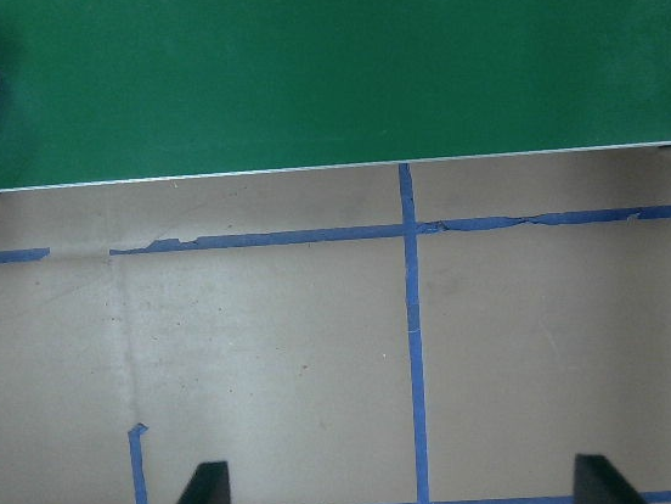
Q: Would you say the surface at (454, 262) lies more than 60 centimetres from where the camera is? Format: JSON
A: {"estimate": false}
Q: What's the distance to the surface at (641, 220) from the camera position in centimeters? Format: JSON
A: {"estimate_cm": 44.3}
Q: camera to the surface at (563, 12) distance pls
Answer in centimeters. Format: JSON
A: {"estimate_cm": 36.7}
